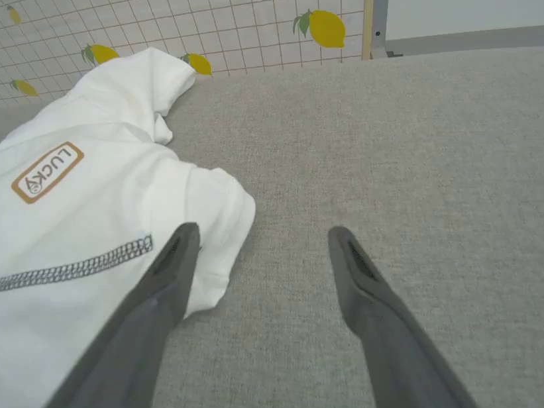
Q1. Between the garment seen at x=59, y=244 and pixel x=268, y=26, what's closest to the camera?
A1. The garment seen at x=59, y=244

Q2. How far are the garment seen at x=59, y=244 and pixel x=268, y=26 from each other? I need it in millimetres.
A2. 763 mm

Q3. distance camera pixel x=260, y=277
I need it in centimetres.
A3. 18.6 cm

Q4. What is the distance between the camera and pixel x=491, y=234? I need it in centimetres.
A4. 18.6 cm

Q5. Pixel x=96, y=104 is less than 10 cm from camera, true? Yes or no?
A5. No

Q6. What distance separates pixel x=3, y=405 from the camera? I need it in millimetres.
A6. 133 mm

